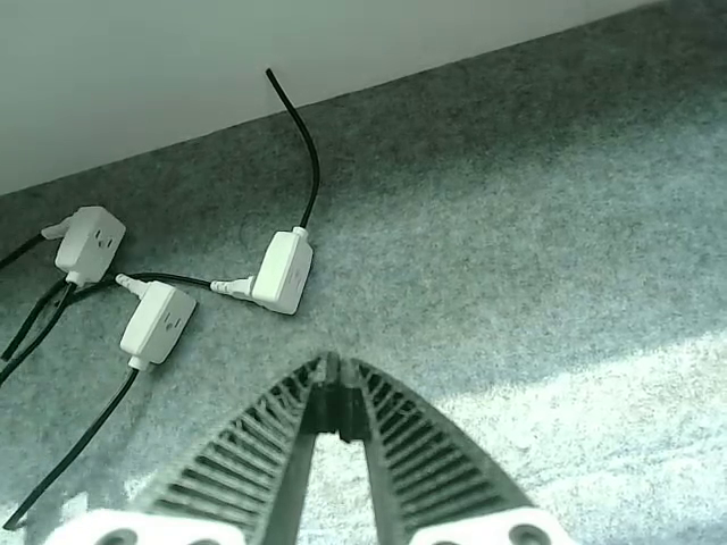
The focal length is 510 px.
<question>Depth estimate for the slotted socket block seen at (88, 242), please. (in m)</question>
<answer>0.360 meters</answer>
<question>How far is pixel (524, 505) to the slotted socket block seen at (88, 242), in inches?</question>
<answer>14.3 inches</answer>
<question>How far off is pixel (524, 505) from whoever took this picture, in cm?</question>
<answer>8.1 centimeters</answer>
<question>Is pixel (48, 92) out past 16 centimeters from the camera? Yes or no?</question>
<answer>yes</answer>
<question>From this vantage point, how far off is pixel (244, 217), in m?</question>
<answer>0.381 meters</answer>
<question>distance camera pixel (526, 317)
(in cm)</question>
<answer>31.8 centimeters</answer>
